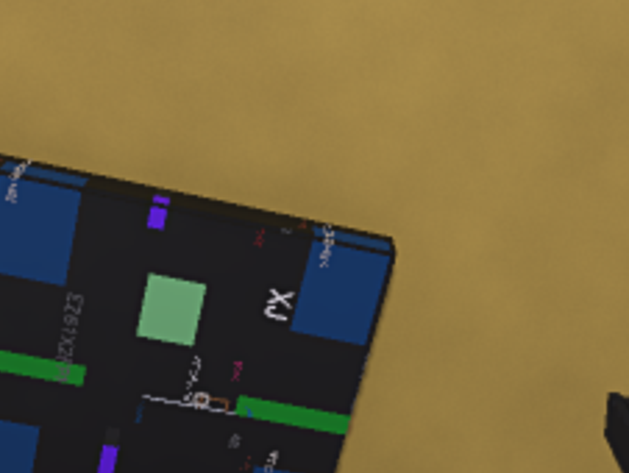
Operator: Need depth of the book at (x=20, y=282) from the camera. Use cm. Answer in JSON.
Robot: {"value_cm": 21.8}
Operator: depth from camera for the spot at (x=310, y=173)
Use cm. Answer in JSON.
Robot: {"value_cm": 22.0}
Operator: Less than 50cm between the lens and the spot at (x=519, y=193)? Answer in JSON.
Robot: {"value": true}
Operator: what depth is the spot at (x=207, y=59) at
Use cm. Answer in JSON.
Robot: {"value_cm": 20.9}
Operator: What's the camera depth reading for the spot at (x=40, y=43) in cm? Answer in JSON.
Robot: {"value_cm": 20.6}
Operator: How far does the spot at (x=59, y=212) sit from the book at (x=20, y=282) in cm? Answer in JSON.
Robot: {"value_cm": 2.1}
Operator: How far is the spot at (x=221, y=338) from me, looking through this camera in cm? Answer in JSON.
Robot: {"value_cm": 22.5}
